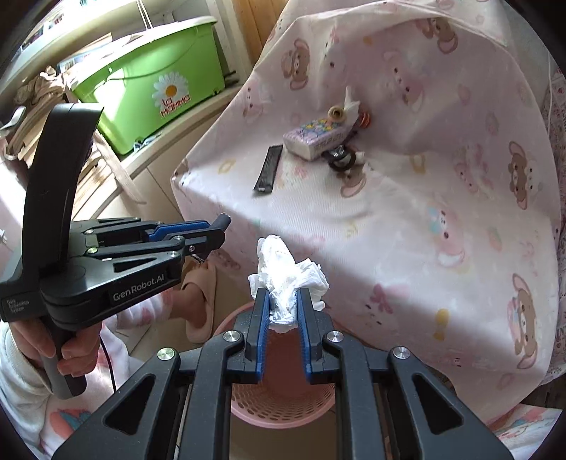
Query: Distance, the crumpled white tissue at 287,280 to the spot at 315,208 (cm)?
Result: Somewhere around 10.9 centimeters.
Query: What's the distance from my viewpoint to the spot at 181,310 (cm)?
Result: Depth: 50.6 centimeters.
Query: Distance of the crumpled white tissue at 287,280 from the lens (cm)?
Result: The crumpled white tissue at 287,280 sits about 12.5 centimeters away.
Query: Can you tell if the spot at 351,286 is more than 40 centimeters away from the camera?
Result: Nope
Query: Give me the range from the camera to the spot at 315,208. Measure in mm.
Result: Depth: 215 millimeters.
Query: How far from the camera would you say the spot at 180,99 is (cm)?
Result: 46.1 centimeters or so.
